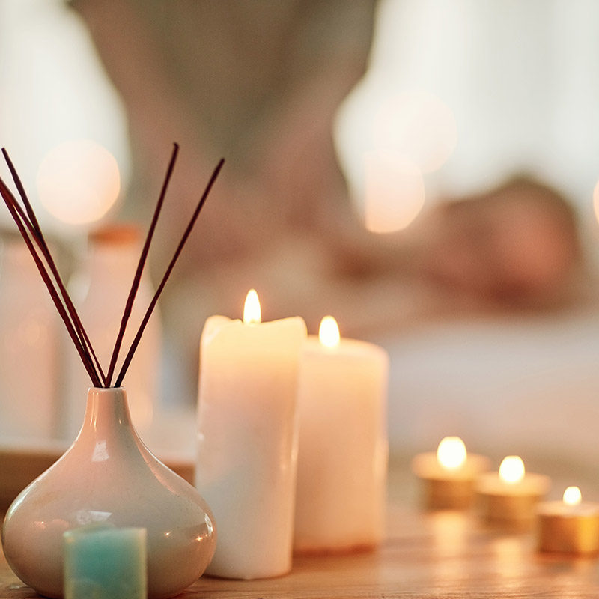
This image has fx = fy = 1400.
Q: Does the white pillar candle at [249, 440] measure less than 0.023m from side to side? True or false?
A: False.
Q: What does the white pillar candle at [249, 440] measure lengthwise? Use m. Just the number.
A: 0.137
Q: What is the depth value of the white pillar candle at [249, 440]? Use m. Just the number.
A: 0.676
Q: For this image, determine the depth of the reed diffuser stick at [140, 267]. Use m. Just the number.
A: 0.635
